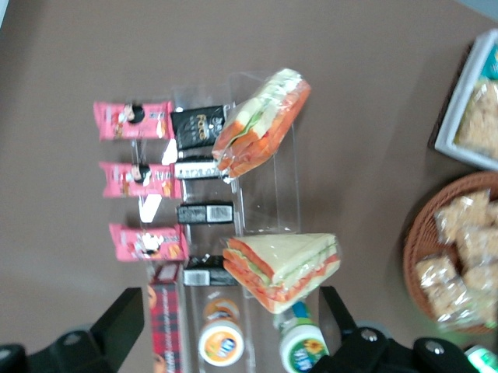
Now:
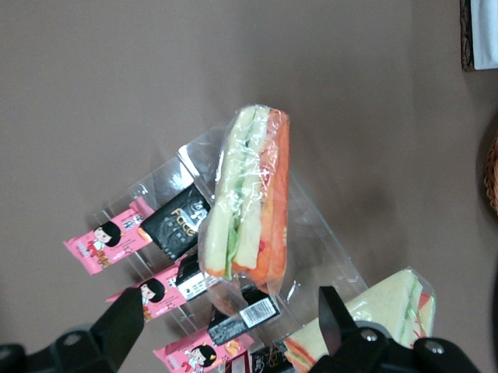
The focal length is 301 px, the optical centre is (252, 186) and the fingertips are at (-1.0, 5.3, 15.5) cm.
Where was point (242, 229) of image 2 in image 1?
[263, 116]
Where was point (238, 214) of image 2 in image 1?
[264, 107]
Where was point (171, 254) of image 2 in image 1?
[180, 144]
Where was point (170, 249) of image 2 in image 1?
[181, 140]
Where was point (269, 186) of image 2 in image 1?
[284, 111]
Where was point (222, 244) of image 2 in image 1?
[249, 114]
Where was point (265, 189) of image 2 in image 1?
[281, 111]
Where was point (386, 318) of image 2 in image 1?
[302, 245]
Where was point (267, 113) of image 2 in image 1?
[300, 78]
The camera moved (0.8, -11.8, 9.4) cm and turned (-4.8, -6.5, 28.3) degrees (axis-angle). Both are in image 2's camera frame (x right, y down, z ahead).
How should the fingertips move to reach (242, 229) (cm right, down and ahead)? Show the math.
In image 1: (263, 116)
Lens distortion: small
Without the rotation = (263, 116) rotated by (4.8, 6.5, -28.3) degrees = (255, 84)
Disparity in y = 84 - 229 = -145 px
Pixels from centre = 84 - 186 = -102 px
Depth = (focal length × move down - pixels from centre × move ahead) / disparity = (301 × (-11.8) - (-102) × 9.4) / (-145) = (-3551.8 - (-958.8)) / (-145) = -2593 / (-145) = 17.9 cm
Right of the camera = (x - centre x) × depth / focal length = (242 - 252) × 17.9 / 301 = -0.6 cm
Down from the camera = (y - centre y) × depth / focal length = (229 - 186) × 17.9 / 301 = 2.6 cm
From the fingertips = (right, down, depth) - fingertips = (-0.6, 2.6, 17.9) - (-1.0, 5.3, 15.5) = (0.4, -2.7, 2.4) cm
Would the fingertips close on that exact spot? no
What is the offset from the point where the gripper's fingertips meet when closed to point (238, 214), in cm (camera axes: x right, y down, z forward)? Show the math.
In image 1: (264, 107)
Lens distortion: small
Without the rotation = (264, 107) rotated by (4.8, 6.5, -28.3) degrees = (251, 76)
Disparity in y = 76 - 214 = -138 px
Pixels from centre = 76 - 186 = -110 px
Depth = (focal length × move down - pixels from centre × move ahead) / disparity = (301 × (-11.8) - (-110) × 9.4) / (-138) = (-3551.8 - (-1034)) / (-138) = -2517.8 / (-138) = 18.2 cm
Right of the camera = (x - centre x) × depth / focal length = (238 - 252) × 18.2 / 301 = -0.8 cm
Down from the camera = (y - centre y) × depth / focal length = (214 - 186) × 18.2 / 301 = 1.7 cm
From the fingertips = (right, down, depth) - fingertips = (-0.8, 1.7, 18.2) - (-1.0, 5.3, 15.5) = (0.2, -3.6, 2.7) cm
Would the fingertips close on that exact spot? no
